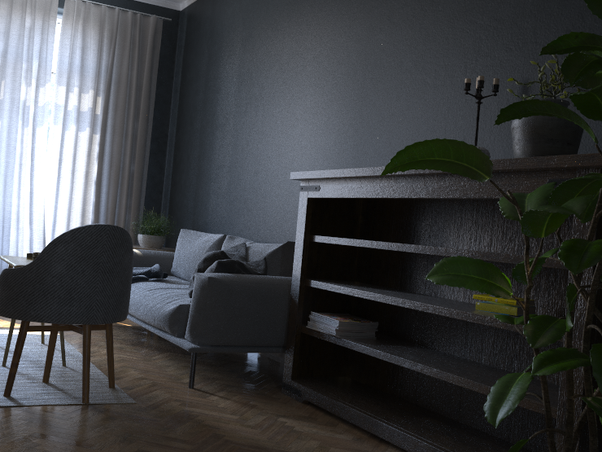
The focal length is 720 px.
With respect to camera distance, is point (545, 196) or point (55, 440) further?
point (55, 440)

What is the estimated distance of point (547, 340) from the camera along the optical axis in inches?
66.5

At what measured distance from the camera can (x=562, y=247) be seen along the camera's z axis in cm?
165

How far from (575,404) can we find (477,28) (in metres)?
1.84

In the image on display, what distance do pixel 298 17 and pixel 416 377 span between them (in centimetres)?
264

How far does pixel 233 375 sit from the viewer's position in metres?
4.14

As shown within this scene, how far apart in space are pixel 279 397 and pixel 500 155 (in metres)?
1.63

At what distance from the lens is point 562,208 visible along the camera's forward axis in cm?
148

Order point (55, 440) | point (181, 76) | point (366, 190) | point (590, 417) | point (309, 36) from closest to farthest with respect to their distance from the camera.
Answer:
point (590, 417)
point (55, 440)
point (366, 190)
point (309, 36)
point (181, 76)

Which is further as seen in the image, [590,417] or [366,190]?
[366,190]

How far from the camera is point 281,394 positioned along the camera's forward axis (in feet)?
12.4

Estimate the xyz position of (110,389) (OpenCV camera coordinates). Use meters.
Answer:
(-0.93, 0.80, 3.49)

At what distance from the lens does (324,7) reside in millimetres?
4634

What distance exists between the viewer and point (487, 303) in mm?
2846

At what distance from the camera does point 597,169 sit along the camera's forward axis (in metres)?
2.26

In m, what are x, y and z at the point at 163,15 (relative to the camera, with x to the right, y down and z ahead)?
(-1.35, -2.08, 7.02)

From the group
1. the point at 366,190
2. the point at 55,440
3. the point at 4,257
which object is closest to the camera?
the point at 55,440

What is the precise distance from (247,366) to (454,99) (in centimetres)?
206

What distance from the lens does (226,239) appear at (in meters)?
4.87

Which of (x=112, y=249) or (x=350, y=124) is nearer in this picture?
(x=112, y=249)

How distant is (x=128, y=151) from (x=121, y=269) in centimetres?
357

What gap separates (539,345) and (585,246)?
0.25 m

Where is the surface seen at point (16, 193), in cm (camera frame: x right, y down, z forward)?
(-250, -29, 620)
